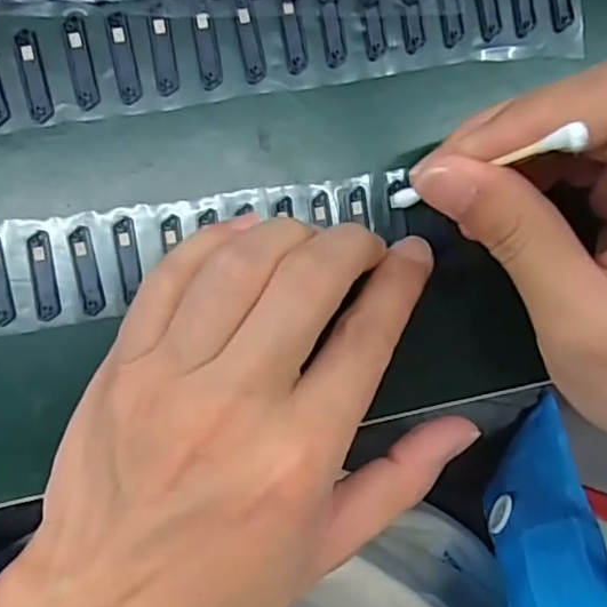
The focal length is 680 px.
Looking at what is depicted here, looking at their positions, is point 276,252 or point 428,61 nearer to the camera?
point 276,252

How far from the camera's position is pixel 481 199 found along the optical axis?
183 mm

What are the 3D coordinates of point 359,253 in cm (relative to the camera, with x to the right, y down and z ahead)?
(1.6, -1.4, 19.4)

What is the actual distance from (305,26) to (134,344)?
0.116 m

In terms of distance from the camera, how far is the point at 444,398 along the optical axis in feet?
0.766

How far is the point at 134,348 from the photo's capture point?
19.2 centimetres

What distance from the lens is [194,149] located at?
220 millimetres

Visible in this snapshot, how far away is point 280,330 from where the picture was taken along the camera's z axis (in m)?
0.176

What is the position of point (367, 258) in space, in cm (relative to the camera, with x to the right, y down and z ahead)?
(1.9, -1.3, 19.9)

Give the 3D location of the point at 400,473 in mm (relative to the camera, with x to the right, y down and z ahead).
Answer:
(31, 55, 219)

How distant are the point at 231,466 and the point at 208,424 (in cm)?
1.2

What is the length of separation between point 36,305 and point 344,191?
0.344 feet

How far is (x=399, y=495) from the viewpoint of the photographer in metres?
0.217

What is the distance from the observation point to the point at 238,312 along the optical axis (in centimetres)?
17.8

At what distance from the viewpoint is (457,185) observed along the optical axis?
0.183 meters

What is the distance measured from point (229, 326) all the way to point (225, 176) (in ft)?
0.212

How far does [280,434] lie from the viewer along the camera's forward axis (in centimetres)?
17.2

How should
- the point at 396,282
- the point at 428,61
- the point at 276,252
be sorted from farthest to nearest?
the point at 428,61, the point at 396,282, the point at 276,252

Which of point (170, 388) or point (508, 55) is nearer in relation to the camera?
point (170, 388)

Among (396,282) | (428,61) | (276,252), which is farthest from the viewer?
(428,61)

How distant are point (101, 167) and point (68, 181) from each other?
1.1 cm

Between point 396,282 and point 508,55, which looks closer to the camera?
point 396,282

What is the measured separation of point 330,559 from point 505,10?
18.9cm
